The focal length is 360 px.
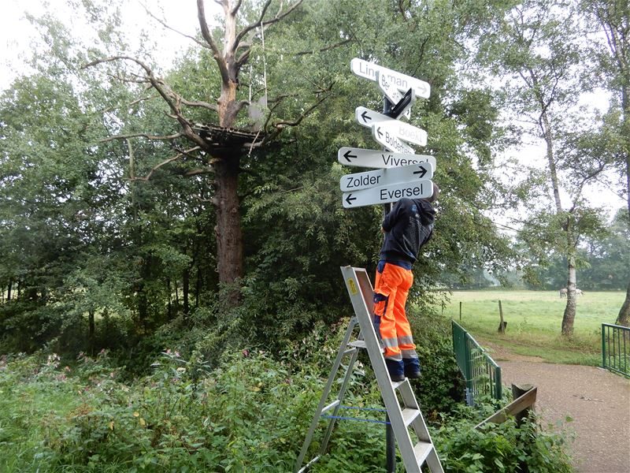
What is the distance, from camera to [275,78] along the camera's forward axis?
1045cm

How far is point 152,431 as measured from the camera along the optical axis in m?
3.01

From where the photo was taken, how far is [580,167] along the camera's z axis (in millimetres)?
12938

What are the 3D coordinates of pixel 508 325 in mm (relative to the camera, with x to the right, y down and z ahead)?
(8186, 3785, 15352)

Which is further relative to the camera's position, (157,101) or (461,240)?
(157,101)

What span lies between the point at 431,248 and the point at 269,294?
389cm

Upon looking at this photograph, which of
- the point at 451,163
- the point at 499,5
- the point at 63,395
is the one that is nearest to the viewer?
the point at 63,395

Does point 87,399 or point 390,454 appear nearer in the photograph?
point 390,454

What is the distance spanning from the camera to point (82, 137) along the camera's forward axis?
1027 centimetres

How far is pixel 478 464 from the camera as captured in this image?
290cm

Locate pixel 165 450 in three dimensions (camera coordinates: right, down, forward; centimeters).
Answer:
(-111, 159, 270)

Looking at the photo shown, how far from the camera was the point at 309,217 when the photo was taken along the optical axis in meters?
8.08

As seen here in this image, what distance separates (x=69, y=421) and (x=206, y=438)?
3.90 feet

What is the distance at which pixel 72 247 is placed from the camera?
10508mm

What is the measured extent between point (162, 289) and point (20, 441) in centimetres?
1003

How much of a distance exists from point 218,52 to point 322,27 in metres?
3.07

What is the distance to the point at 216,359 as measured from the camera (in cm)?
768

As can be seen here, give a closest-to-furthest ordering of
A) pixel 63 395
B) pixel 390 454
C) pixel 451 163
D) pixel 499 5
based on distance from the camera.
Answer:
pixel 390 454 < pixel 63 395 < pixel 451 163 < pixel 499 5

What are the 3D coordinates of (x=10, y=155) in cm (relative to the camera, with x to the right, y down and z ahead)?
(-840, -223, 1000)

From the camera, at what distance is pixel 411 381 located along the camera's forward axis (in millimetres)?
7500

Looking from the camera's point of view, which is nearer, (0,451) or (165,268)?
(0,451)

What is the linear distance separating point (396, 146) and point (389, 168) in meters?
0.36

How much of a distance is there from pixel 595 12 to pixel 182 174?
1471 centimetres
